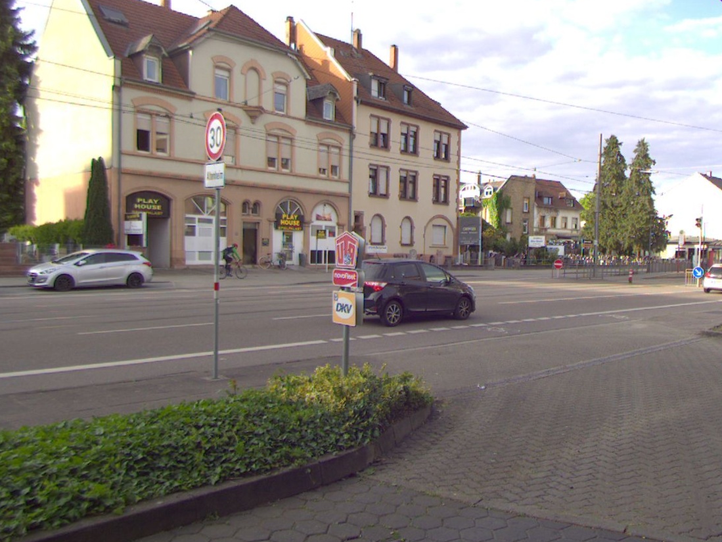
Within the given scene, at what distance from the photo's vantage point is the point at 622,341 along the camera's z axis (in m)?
12.0

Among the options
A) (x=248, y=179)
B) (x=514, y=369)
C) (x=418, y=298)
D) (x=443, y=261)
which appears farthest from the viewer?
(x=443, y=261)

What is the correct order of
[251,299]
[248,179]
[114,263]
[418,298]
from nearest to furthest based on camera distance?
[418,298] → [251,299] → [114,263] → [248,179]

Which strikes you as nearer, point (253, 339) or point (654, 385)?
point (654, 385)

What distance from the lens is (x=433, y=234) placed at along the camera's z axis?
5194 centimetres

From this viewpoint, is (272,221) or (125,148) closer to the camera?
(125,148)

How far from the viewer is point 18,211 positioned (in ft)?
141

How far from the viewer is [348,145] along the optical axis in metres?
44.8

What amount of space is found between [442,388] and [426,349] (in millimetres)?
3335

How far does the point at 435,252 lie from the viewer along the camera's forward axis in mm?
48698

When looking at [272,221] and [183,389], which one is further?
[272,221]

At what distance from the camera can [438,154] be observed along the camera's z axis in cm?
5148

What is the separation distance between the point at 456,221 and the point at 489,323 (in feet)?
127

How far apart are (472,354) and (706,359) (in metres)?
3.70

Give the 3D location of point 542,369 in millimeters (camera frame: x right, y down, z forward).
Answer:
(2643, 1380, 9186)

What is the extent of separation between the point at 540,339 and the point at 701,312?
8.26 metres

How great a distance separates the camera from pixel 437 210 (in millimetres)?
51816

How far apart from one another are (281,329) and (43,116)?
109ft

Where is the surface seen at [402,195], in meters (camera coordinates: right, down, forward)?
(3.20, -5.44, 48.91)

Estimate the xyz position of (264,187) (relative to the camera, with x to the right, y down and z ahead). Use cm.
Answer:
(-576, -487, 4041)

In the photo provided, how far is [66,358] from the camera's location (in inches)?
402

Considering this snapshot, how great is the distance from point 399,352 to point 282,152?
32.2m

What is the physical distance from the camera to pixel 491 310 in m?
17.7
